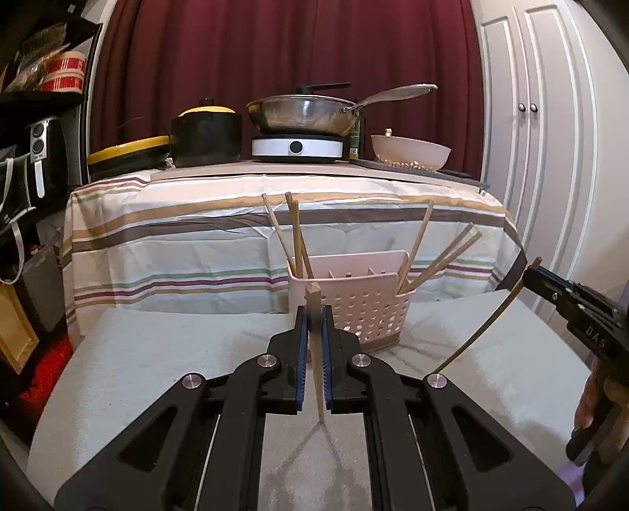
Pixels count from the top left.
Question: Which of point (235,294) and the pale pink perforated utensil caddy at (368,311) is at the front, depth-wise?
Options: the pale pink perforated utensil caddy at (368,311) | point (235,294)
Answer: the pale pink perforated utensil caddy at (368,311)

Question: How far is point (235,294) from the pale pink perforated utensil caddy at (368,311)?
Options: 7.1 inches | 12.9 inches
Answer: 12.9 inches

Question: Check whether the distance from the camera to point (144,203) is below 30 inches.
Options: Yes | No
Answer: Yes

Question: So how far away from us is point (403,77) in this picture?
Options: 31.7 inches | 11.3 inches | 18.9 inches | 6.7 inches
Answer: 31.7 inches

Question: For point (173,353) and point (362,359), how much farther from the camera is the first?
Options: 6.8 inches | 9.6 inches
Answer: 9.6 inches

